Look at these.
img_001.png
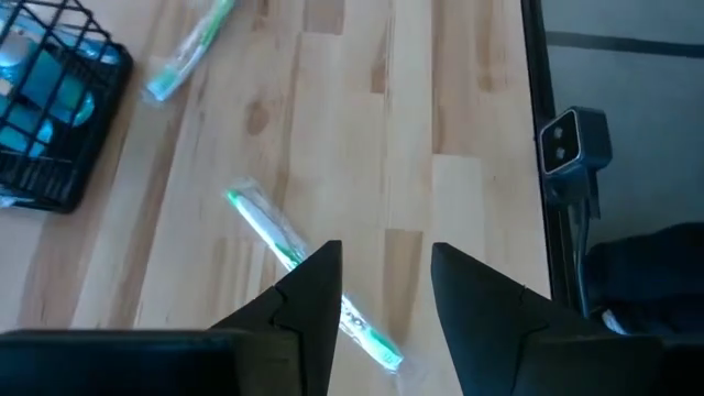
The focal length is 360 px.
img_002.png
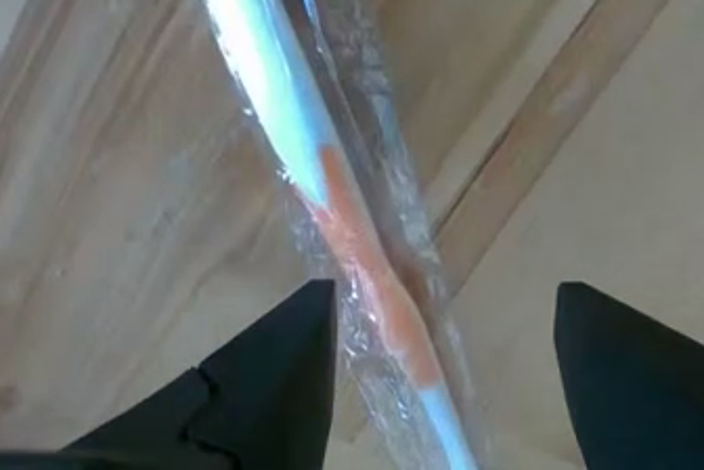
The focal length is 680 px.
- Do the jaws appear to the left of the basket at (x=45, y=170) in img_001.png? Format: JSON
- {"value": false}
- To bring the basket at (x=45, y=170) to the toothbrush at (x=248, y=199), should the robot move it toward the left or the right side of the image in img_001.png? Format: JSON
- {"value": "right"}
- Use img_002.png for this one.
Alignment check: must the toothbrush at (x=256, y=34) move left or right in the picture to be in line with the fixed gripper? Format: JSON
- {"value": "right"}
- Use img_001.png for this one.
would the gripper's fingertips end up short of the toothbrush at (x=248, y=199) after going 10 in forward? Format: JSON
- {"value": false}
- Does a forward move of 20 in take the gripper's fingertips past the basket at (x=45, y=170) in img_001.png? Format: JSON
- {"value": true}
